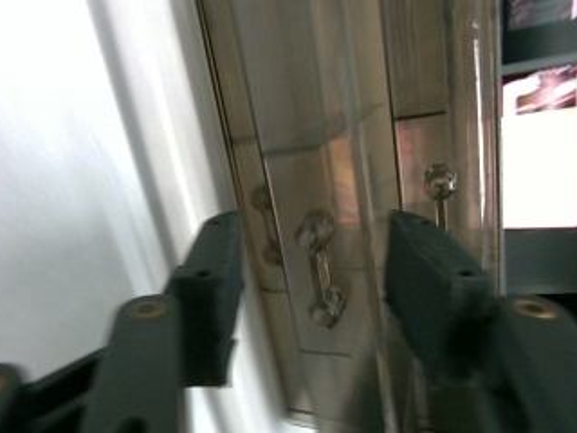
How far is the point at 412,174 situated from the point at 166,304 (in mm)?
107

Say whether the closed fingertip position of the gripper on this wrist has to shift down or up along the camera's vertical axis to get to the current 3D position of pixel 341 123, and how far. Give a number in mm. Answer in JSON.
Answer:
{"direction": "up", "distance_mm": 41}

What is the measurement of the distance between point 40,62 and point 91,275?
57 mm

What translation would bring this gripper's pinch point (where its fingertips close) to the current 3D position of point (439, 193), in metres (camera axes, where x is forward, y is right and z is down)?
(0.023, 0.045, -0.014)

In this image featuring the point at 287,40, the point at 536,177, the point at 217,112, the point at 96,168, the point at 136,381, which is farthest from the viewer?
the point at 536,177

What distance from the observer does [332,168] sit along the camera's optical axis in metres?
0.15

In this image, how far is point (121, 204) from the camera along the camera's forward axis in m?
0.12

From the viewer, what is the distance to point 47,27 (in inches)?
3.89

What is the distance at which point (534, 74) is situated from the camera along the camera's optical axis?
162.6 cm

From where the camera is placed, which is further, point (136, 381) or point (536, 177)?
point (536, 177)

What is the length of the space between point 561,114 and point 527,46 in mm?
318

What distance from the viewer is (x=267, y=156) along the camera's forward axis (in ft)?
0.53

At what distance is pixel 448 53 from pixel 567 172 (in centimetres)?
194.6

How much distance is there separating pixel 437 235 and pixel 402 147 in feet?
0.20

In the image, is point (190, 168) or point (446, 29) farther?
point (190, 168)

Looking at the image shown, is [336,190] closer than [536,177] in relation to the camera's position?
Yes

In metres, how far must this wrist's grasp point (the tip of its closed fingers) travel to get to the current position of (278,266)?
0.07

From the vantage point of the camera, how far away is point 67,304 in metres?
0.10

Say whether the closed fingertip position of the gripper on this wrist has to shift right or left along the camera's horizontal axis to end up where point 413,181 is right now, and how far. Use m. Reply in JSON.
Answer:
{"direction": "right", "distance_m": 0.039}

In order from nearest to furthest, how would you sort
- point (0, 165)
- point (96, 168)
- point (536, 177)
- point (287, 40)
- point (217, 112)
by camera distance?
point (0, 165), point (96, 168), point (287, 40), point (217, 112), point (536, 177)

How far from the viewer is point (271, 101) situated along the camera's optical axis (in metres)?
0.15

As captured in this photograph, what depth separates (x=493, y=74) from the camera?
12.8 cm

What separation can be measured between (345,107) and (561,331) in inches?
4.07

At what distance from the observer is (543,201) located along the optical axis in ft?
5.79

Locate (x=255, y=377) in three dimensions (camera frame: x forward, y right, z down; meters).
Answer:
(0.185, -0.016, 0.076)

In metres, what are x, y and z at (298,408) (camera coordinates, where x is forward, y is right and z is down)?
(0.206, 0.005, 0.101)

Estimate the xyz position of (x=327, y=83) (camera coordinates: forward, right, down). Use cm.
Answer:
(13.6, 1.3, -4.6)
